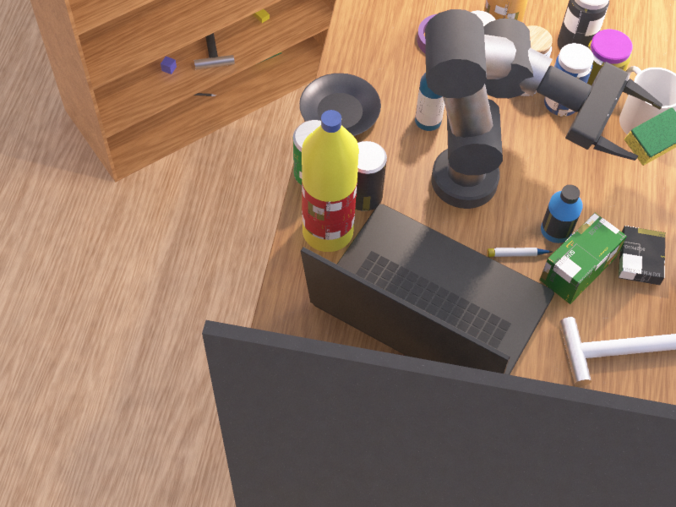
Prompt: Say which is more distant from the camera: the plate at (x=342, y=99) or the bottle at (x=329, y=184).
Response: plate

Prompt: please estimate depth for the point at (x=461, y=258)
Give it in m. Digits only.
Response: 1.77

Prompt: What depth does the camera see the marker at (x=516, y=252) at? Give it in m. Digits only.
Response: 1.78

